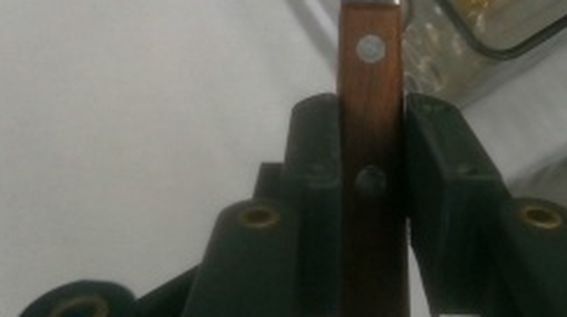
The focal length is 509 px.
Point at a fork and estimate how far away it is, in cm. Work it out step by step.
Location: (369, 20)
Edges: (339, 100), (401, 100)
Apparent size = 401 - 339 = 62 px
Physical size ≈ 1.1 cm
Depth = focal length · physical size / apparent size = 509 · 1.1 / 62 = 9.0 cm
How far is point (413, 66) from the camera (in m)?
0.20
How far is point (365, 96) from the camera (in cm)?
8.8
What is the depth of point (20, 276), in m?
0.20
